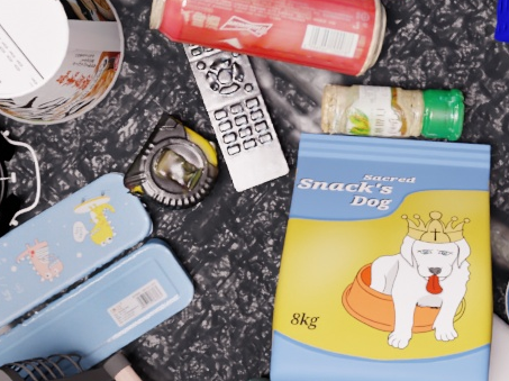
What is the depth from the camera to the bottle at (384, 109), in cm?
81.3
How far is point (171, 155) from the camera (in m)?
0.77
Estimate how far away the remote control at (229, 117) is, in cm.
81.0
